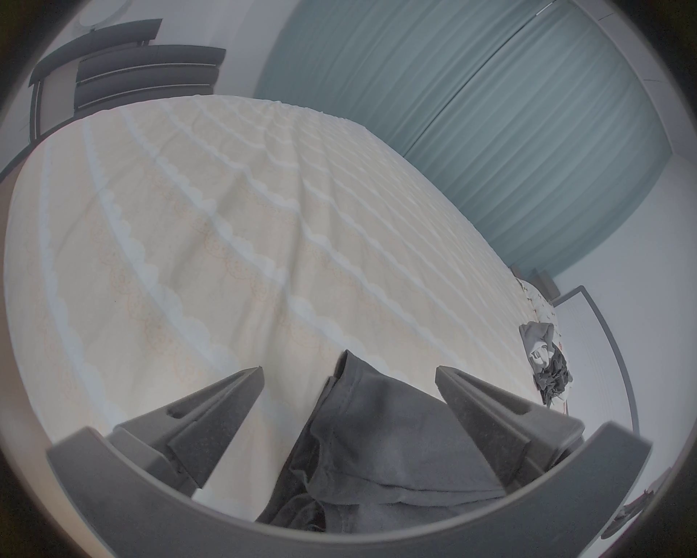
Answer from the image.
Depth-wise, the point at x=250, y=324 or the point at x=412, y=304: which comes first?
the point at x=250, y=324

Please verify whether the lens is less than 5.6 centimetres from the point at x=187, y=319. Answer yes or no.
No.

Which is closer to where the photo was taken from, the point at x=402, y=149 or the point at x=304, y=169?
That would be the point at x=304, y=169.

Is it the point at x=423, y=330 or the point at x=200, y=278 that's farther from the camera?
I'd go with the point at x=423, y=330.

